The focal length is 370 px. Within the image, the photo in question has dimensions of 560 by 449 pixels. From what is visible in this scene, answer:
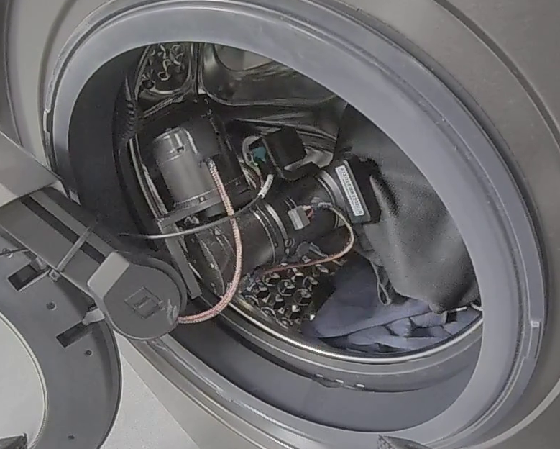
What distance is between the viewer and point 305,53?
0.112 m

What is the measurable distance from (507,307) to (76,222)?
228 mm

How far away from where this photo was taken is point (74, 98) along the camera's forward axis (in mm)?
178

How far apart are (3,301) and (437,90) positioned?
1.197ft

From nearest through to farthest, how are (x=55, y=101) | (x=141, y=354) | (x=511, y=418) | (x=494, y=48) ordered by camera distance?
(x=494, y=48), (x=511, y=418), (x=55, y=101), (x=141, y=354)

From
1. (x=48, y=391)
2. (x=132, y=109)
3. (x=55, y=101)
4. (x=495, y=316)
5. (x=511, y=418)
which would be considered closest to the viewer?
(x=495, y=316)

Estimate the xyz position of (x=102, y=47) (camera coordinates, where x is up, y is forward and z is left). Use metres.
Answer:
(0.082, 0.147, 0.076)

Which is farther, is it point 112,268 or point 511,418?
point 112,268

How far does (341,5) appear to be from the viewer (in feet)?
0.336

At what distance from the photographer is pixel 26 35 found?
176 mm

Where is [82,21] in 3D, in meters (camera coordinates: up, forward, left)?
(0.099, 0.149, 0.088)

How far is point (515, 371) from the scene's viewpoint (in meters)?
0.139

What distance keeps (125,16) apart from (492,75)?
132mm

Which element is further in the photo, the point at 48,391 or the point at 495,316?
the point at 48,391

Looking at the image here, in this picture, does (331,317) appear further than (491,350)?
Yes

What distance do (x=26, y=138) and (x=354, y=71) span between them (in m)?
0.268

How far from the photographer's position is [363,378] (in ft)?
0.992

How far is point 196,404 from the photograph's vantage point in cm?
40.3

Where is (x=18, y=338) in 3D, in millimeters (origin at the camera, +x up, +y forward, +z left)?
(-110, 293, 251)

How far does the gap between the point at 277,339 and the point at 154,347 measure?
5.42 inches

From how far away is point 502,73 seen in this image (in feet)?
0.305

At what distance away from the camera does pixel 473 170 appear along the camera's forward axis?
0.355 feet

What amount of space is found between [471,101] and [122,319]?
220mm
